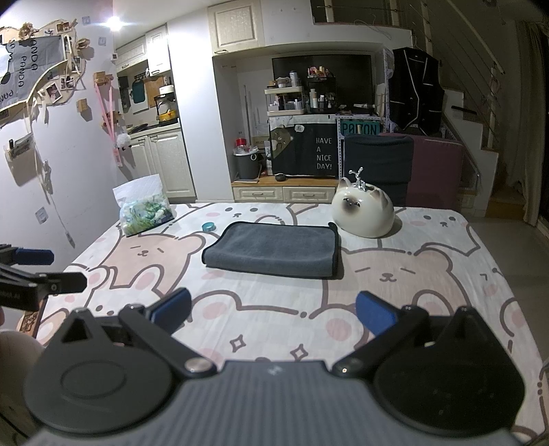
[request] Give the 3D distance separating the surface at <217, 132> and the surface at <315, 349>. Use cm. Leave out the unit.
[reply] 224.2
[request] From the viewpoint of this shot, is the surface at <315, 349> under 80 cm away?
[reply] yes
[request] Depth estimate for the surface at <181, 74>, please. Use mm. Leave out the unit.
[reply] 1945
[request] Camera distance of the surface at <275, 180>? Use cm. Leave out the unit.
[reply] 242.4
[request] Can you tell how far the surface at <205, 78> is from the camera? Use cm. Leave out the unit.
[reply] 193.5
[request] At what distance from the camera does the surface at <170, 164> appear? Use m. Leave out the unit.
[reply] 2.537
